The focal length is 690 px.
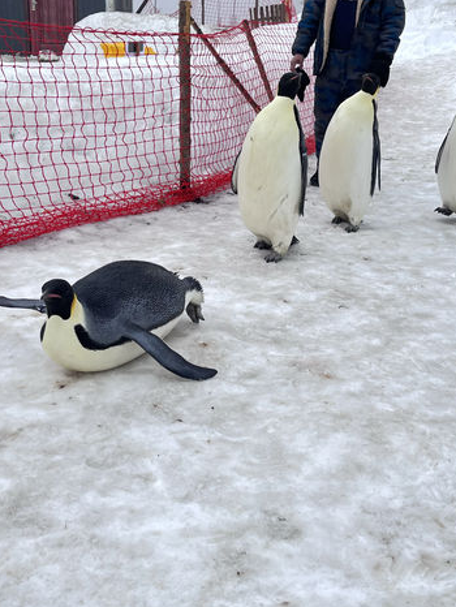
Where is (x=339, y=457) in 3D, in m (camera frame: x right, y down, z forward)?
(0.32, 0.45, 2.01)

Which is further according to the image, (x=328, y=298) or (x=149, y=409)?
(x=328, y=298)

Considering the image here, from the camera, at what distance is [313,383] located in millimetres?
2424

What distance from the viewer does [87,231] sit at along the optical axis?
14.0 ft

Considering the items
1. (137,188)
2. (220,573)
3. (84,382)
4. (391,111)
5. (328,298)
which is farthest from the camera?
(391,111)

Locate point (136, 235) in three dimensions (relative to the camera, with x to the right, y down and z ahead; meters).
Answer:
(-0.56, -0.42, 4.21)

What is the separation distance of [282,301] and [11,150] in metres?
2.85

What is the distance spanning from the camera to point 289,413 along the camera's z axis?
2.23m

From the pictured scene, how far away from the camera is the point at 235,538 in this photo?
1686 mm

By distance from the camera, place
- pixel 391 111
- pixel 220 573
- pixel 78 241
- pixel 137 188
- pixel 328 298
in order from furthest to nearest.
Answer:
1. pixel 391 111
2. pixel 137 188
3. pixel 78 241
4. pixel 328 298
5. pixel 220 573

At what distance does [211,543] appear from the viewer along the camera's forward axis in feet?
5.47

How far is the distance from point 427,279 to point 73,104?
3.45 metres

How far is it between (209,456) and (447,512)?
2.19 feet

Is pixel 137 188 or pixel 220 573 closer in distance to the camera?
pixel 220 573

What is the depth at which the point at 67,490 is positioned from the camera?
1854mm

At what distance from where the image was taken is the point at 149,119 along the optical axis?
18.6ft

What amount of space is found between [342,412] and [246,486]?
0.51m

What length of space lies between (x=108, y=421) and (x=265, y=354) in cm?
71

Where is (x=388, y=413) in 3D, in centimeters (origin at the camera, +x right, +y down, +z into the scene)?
(52, 36, 224)

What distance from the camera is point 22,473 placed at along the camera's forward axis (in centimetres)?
192

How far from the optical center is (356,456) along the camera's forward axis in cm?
201

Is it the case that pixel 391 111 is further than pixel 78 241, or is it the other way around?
pixel 391 111

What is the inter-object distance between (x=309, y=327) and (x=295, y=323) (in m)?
0.07
